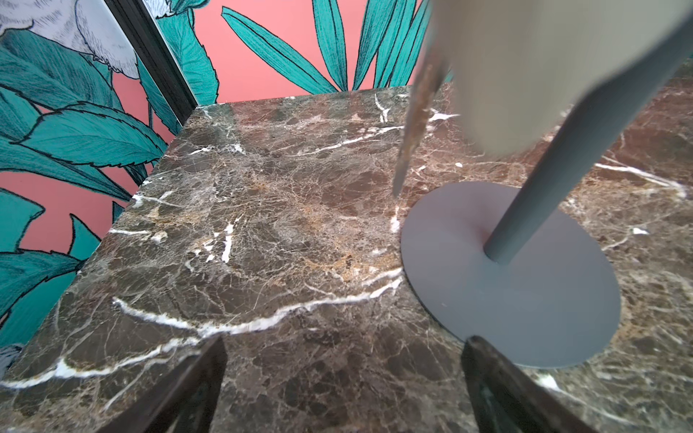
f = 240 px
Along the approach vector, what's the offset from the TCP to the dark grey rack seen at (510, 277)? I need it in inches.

2.6 in

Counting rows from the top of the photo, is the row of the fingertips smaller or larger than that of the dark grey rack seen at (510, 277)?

larger

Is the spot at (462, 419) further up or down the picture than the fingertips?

down

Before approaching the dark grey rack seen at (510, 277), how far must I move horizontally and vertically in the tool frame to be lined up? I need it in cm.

right 11.7 cm, down 2.6 cm

